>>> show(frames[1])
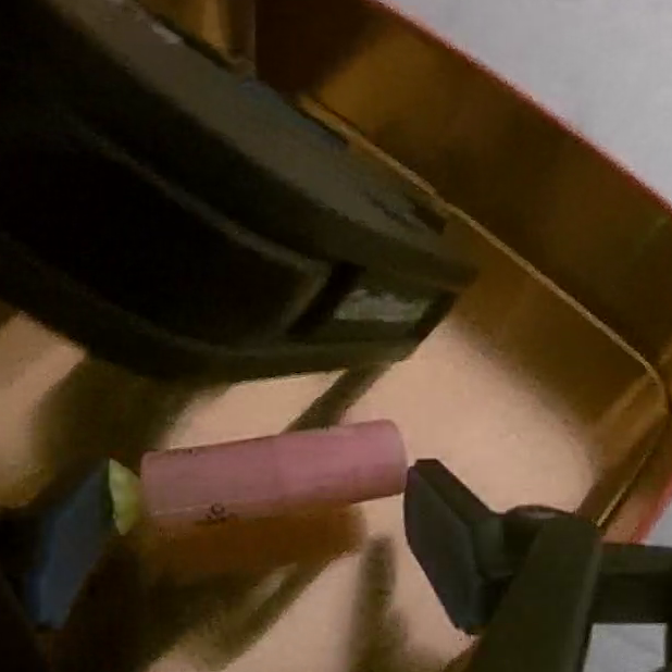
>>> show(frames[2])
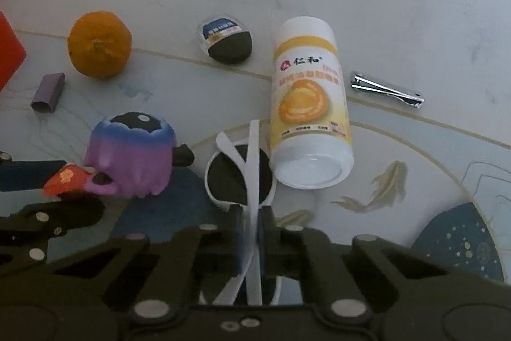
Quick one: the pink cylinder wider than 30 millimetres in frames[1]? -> Nope.
